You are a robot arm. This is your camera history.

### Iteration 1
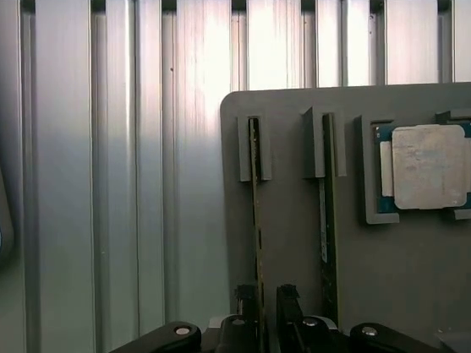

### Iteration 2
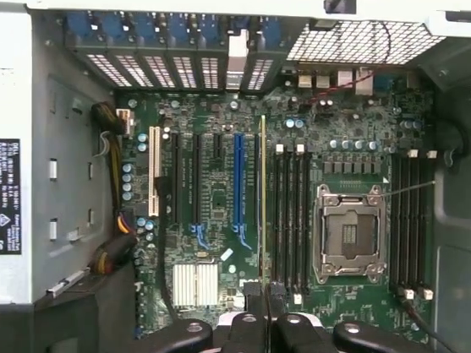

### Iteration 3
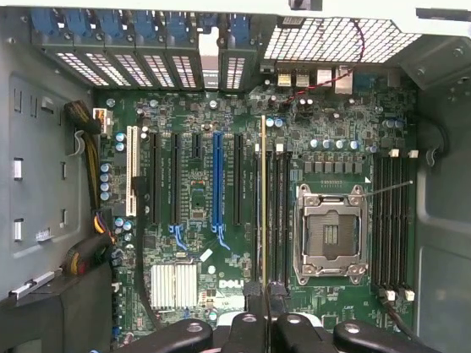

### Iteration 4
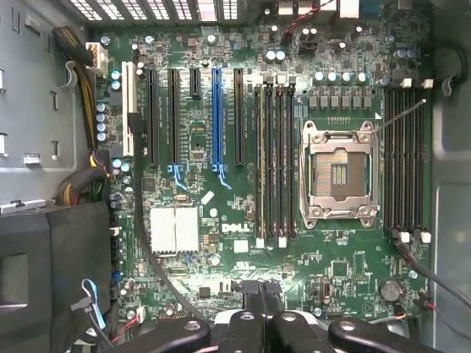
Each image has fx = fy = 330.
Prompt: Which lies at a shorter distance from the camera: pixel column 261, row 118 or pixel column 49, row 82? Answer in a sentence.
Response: That would be pixel column 49, row 82.

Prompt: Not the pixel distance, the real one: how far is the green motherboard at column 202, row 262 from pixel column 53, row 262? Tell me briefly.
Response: approx 5.6 in

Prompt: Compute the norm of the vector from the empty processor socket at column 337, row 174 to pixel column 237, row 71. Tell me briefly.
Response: roughly 5.3 in

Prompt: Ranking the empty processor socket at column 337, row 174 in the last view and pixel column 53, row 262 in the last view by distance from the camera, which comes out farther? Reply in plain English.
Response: Looks like the empty processor socket at column 337, row 174 in the last view.

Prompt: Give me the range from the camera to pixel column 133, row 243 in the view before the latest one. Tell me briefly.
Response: Approximately 13.0 in.

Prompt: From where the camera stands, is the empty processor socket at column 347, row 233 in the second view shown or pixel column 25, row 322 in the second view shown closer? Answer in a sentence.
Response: Pixel column 25, row 322 in the second view shown is closest.

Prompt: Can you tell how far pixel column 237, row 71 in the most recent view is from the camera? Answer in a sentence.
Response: It's 12.3 in away.

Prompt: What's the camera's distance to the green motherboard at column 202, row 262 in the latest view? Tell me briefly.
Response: About 12.6 in from the camera.

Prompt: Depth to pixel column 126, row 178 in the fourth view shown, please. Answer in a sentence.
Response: I'd say 12.5 in.

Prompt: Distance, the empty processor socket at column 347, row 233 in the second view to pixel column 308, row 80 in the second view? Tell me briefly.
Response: Best guess: 6.3 in.

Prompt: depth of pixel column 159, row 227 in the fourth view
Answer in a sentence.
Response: I'd estimate 12.3 in.

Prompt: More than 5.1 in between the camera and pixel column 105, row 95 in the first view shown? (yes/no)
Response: Yes.

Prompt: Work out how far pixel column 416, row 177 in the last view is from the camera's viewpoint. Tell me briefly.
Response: Roughly 12.4 in.

